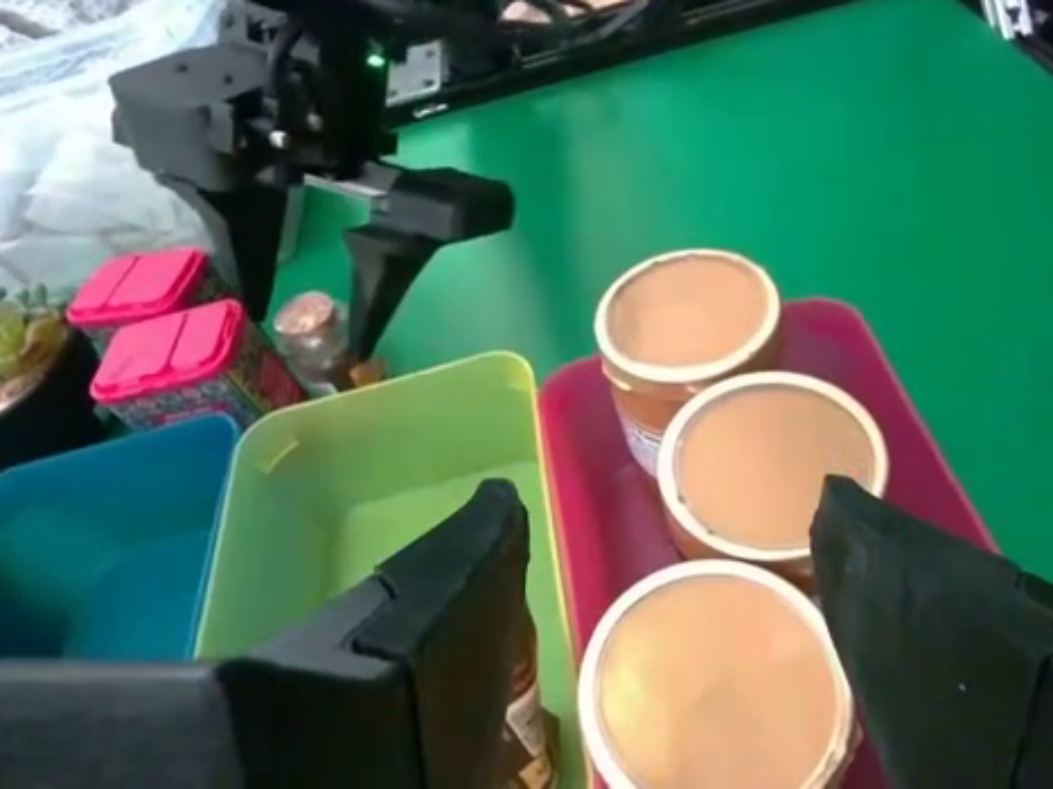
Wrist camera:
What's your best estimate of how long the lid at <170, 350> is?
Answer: About 2.5 in, I think.
